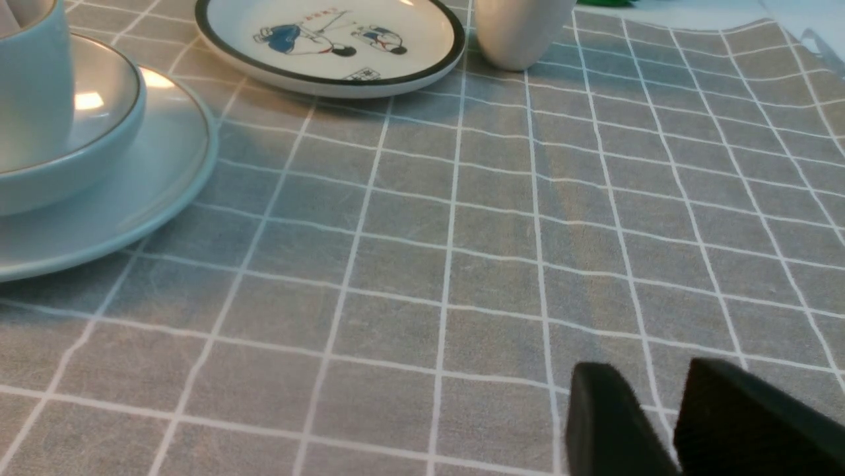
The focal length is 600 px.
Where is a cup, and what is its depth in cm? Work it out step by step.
Position in the image: (517, 24)
Edges: (477, 35), (558, 35)
Size in the image = 558 - 477 = 81 px
Actual size ≈ 6.0 cm
Distance = focal length × actual size / size in the image = 600 × 6.0 / 81 = 44.4 cm
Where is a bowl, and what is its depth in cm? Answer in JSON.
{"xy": [109, 100], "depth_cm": 30.4}
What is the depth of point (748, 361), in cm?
29.5
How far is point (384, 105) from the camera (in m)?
0.41
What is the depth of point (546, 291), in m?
0.31
